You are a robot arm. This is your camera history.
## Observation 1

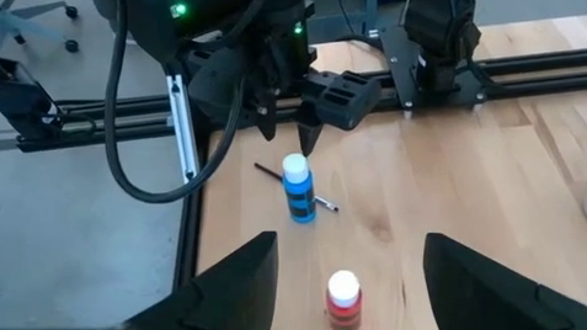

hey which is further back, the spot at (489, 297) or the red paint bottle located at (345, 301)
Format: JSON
{"result": "red paint bottle located at (345, 301)"}
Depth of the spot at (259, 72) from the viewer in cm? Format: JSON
{"result_cm": 30.5}
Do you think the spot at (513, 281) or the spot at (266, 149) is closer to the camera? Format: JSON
{"result": "spot at (513, 281)"}
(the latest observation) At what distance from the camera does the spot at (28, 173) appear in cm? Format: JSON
{"result_cm": 177.9}
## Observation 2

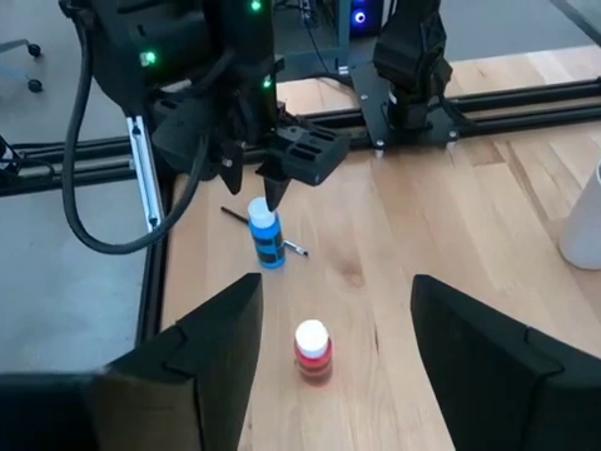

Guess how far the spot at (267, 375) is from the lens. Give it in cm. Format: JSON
{"result_cm": 41.9}
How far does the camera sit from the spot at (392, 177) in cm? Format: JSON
{"result_cm": 56.8}
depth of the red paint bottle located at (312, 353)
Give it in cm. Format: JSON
{"result_cm": 34.0}
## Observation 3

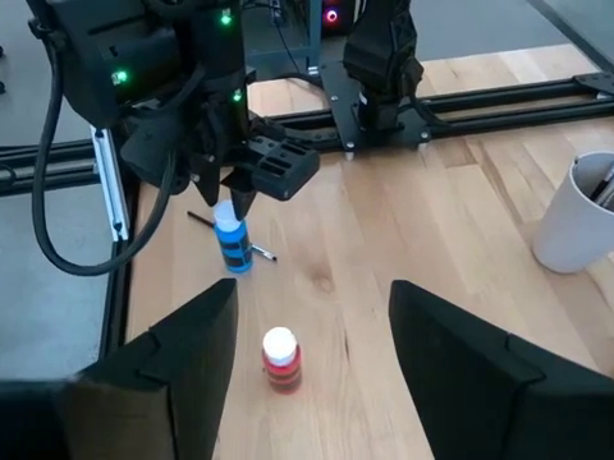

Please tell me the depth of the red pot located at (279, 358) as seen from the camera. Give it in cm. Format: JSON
{"result_cm": 33.4}
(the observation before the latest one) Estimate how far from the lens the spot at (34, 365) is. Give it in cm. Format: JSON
{"result_cm": 130.3}
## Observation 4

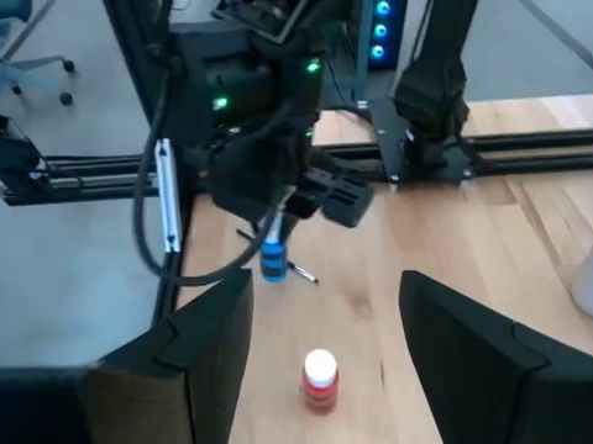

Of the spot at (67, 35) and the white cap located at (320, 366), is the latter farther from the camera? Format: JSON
{"result": false}
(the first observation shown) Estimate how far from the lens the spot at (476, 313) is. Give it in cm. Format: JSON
{"result_cm": 7.5}
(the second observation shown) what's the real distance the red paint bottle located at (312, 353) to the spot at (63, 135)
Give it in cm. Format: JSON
{"result_cm": 206.8}
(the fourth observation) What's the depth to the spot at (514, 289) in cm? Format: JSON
{"result_cm": 48.7}
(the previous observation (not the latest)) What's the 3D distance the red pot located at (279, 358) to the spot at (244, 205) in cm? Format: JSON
{"result_cm": 14.3}
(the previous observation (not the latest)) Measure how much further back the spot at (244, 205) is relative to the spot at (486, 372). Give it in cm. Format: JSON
{"result_cm": 32.1}
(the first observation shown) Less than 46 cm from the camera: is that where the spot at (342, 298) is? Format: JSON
{"result": true}
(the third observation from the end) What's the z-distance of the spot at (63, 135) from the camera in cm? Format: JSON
{"result_cm": 196.3}
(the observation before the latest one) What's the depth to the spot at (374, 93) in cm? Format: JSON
{"result_cm": 55.0}
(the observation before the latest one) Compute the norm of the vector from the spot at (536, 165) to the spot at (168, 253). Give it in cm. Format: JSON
{"result_cm": 50.7}
